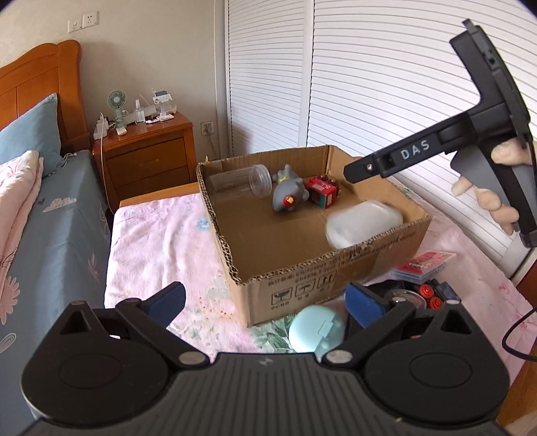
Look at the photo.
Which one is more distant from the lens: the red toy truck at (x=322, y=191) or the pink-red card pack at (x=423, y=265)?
The red toy truck is further away.
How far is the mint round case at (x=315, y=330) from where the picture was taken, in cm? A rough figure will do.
22 cm from the camera.
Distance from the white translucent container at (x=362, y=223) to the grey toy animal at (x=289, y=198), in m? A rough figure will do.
Somewhere around 0.11 m.
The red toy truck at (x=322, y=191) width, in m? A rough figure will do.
I'd say 0.06 m.
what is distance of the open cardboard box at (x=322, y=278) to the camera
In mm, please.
Approximately 229 mm.
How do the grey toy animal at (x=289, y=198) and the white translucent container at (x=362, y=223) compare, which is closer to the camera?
Going with the white translucent container.
